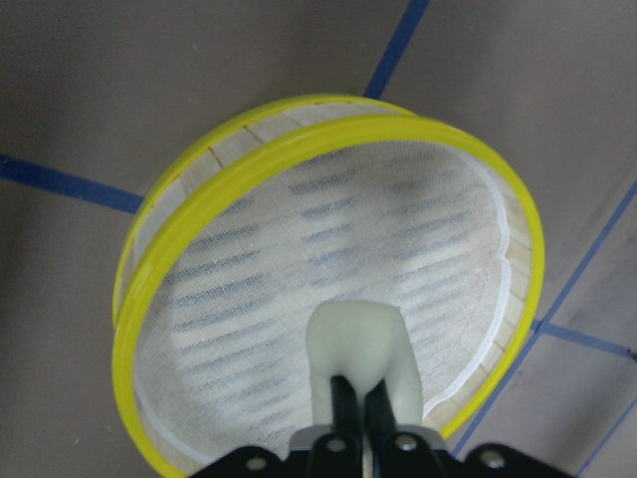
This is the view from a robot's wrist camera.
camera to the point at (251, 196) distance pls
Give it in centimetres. 20.8 centimetres
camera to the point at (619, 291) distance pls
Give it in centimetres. 40.4 centimetres
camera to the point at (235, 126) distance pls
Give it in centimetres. 20.8 centimetres
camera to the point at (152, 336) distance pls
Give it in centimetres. 21.3 centimetres
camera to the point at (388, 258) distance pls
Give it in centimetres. 25.3 centimetres
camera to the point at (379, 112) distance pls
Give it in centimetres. 21.7 centimetres
